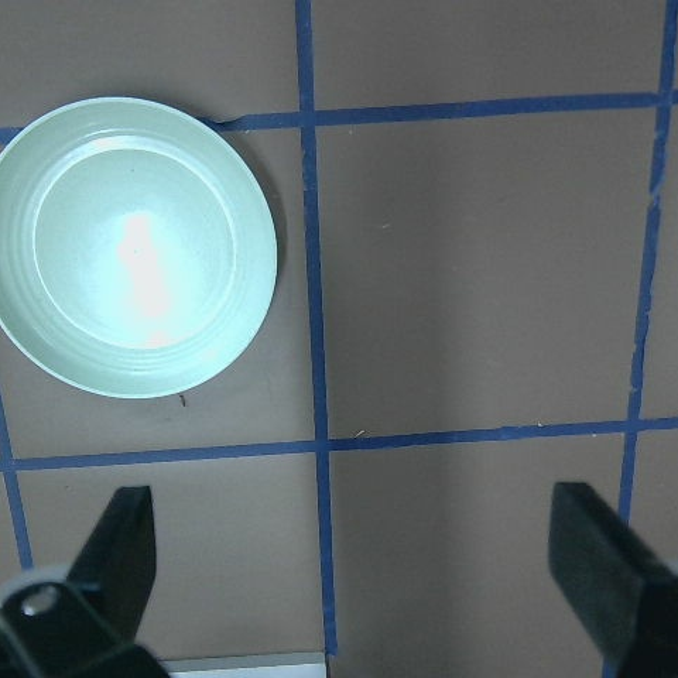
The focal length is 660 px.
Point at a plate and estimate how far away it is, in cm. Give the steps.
Location: (125, 239)
Opposite edges: (125, 98), (125, 397)
Apparent size = 397 − 98 = 299 px
Real size ≈ 19.7 cm
Depth = focal length × real size / apparent size = 660 × 19.7 / 299 = 43.5 cm
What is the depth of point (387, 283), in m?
0.469
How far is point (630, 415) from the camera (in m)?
0.504
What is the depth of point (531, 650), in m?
0.563
